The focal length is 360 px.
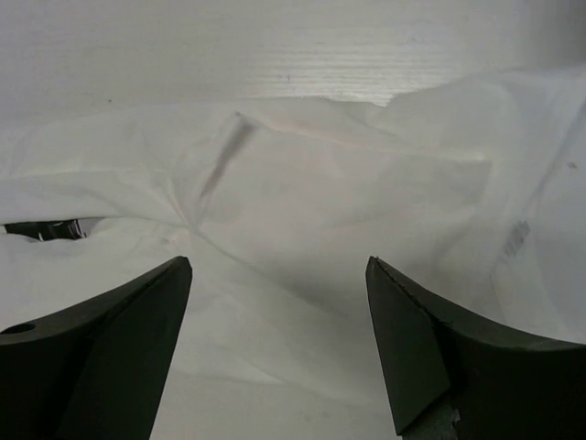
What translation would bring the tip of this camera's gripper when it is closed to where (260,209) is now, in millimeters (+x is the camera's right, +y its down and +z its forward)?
(-17, -28, 107)

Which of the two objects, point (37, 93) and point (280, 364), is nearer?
point (280, 364)

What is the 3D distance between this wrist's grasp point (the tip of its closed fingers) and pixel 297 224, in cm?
10.3

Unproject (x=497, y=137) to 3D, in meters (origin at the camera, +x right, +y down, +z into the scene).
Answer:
(0.122, -0.053, 0.212)

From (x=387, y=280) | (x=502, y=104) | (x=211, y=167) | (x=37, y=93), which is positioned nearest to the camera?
(x=387, y=280)

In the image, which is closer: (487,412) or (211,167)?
(487,412)

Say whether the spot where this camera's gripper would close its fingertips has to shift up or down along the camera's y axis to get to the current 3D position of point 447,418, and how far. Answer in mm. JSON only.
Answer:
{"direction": "down", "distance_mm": 24}

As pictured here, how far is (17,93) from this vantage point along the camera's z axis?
31.3 centimetres

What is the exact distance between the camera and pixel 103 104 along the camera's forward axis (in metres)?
0.29

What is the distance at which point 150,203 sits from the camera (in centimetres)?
28.0

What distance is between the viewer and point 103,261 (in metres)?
0.30

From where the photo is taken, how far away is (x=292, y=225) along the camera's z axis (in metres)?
0.25

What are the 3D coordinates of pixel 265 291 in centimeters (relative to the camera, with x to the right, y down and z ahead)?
(-2.1, 4.8, 26.4)

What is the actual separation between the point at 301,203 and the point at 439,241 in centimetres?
9.4

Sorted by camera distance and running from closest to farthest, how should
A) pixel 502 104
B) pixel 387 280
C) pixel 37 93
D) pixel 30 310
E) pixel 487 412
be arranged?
pixel 487 412 → pixel 387 280 → pixel 502 104 → pixel 37 93 → pixel 30 310

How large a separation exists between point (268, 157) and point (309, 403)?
18.9 cm

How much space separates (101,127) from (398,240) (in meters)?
0.25

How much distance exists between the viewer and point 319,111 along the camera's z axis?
23.9cm

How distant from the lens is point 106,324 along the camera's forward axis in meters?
0.08

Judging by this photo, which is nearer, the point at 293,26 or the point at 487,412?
the point at 487,412

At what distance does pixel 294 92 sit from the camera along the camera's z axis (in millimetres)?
243

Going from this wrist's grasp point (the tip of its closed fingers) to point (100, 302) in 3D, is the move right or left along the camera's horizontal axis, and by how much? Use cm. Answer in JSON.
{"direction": "left", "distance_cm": 4.5}

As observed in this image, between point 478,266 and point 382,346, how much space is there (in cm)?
13.2

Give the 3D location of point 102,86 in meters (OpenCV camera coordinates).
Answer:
(-0.154, -0.112, 0.287)

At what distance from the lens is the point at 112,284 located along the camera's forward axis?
303 millimetres

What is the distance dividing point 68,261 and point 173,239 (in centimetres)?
11.4
